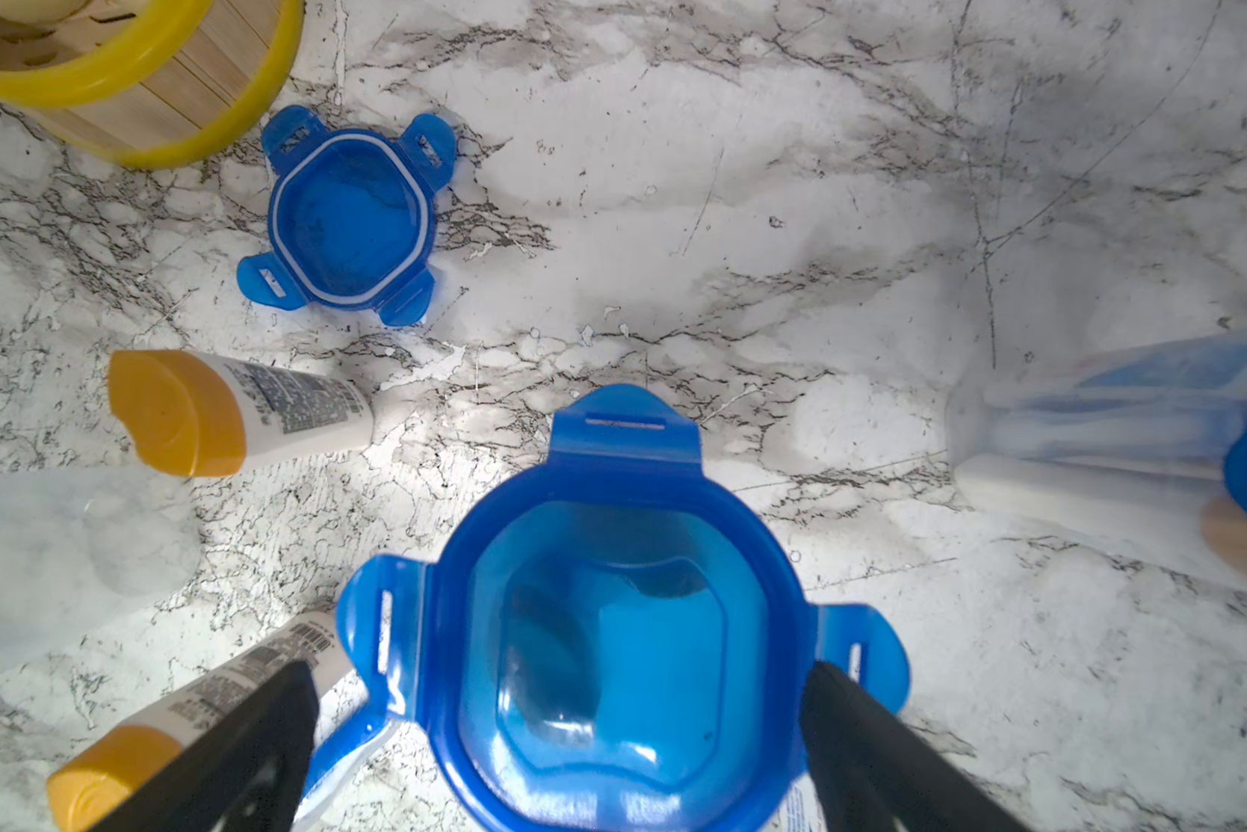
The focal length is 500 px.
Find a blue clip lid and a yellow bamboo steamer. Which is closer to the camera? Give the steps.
Blue clip lid: pixel (358, 183), depth ≈ 26.6 cm
Yellow bamboo steamer: pixel (149, 86), depth ≈ 22.4 cm
Comparison: 22.4 < 26.6
Closer to the camera: yellow bamboo steamer
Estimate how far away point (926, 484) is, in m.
0.247
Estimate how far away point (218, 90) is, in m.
0.244
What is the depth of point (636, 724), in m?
0.106
